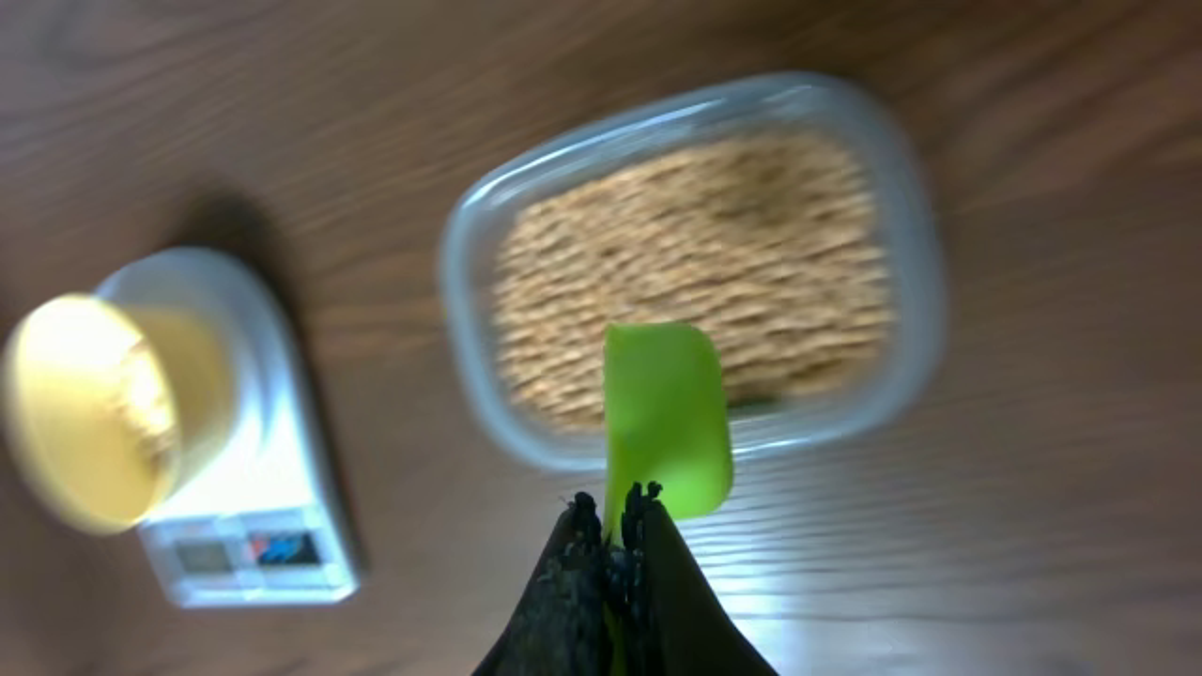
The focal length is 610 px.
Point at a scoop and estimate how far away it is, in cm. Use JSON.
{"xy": [665, 397], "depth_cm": 11.4}
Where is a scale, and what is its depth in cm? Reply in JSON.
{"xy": [245, 536], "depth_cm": 37.1}
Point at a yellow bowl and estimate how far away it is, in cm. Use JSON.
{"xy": [119, 393], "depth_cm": 35.2}
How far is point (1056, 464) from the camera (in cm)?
23.2
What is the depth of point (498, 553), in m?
0.330
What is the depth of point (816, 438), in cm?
19.2
